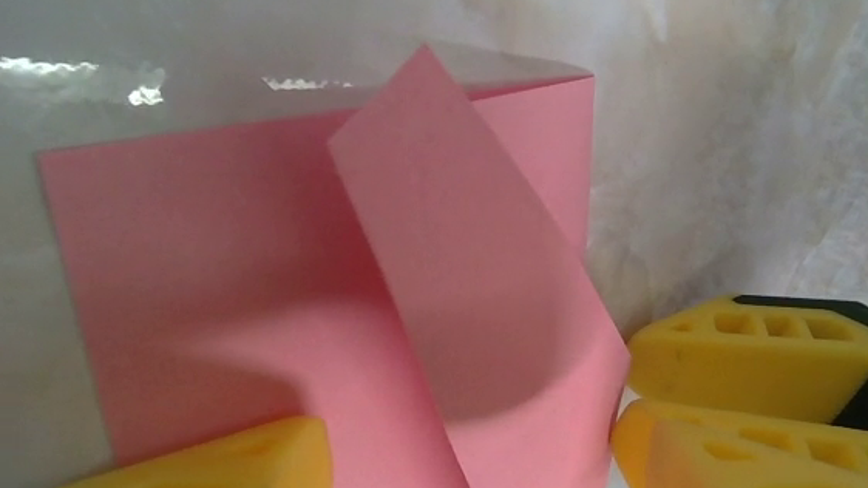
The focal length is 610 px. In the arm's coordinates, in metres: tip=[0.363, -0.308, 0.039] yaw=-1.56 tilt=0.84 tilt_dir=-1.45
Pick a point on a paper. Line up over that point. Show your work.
Paper: at (235, 306)
Spot straight below the gripper: (400, 391)
Gap right in the picture ~ -0.026 m
Gap up in the picture ~ 0.026 m
Picture right, in the arm's axes = (cos(yaw), sin(yaw)) = (cos(-1.56), sin(-1.56)) = (0.011, -1.000)
Picture up, in the arm's axes = (-sin(yaw), cos(yaw)) = (1.000, 0.011)
Move = gap right * picture right + gap up * picture up = -0.026 * (0.011, -1.000) + 0.026 * (1.000, 0.011) = (0.026, 0.026) m
Goal = tip + move = (0.363, -0.308) + (0.026, 0.026) = (0.389, -0.282) m
Length of the move = sqrt(0.026**2 + 0.026**2) = 0.037 m
Lined up before the move (within 0.02 m)? 0.037 >= 0.02, so no
